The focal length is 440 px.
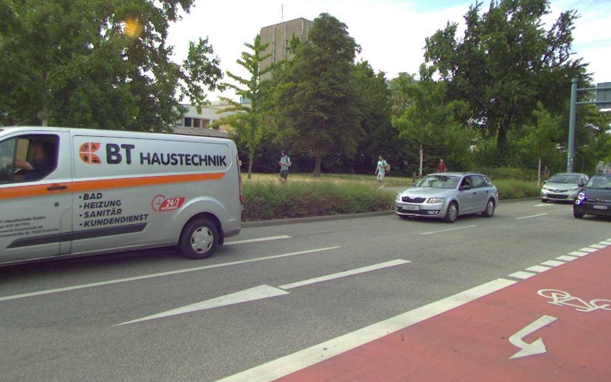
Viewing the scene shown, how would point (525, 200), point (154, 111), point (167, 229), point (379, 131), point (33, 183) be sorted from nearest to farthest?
1. point (33, 183)
2. point (167, 229)
3. point (154, 111)
4. point (525, 200)
5. point (379, 131)

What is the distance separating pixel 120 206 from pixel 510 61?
44136 mm

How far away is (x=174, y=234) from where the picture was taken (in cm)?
671

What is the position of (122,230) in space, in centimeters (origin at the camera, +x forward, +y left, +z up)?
(607, 259, -54)

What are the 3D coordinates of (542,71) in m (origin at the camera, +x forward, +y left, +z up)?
(41.87, -21.81, 10.71)

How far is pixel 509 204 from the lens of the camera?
64.8ft

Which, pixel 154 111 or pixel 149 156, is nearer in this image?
pixel 149 156

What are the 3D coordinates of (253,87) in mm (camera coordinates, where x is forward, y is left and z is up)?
(24593, 2958, 5645)

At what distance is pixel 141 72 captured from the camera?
62.5 ft

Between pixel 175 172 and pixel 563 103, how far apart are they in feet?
164

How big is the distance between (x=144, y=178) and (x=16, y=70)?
4000 millimetres

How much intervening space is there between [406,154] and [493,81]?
11036 millimetres

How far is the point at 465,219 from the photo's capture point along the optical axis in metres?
13.7

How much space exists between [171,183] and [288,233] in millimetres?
3837

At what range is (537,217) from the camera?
587 inches

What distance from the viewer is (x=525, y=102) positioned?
141ft

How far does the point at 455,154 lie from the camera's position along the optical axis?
38.4 m

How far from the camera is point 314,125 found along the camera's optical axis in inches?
1152

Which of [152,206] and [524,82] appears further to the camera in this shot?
[524,82]

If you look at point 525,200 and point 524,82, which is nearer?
point 525,200

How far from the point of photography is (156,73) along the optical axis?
1877 centimetres

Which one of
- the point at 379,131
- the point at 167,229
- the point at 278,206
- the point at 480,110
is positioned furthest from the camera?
the point at 480,110

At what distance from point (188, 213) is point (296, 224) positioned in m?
4.91
